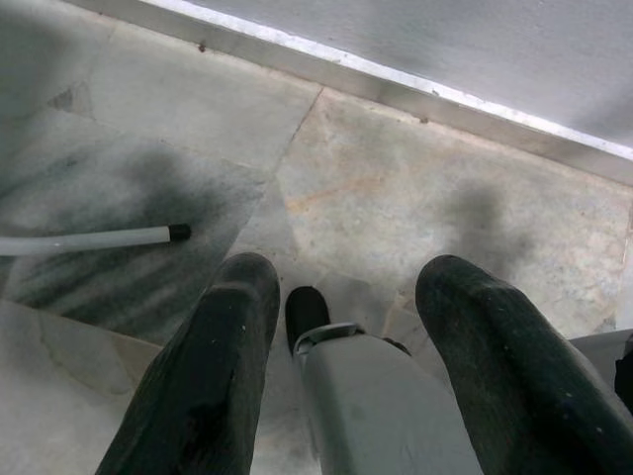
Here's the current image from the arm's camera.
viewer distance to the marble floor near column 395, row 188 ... 67.0 cm
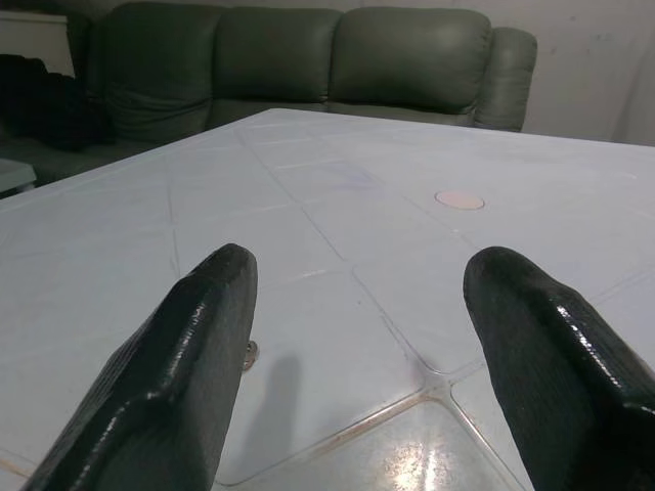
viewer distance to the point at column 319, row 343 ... 21.9 cm
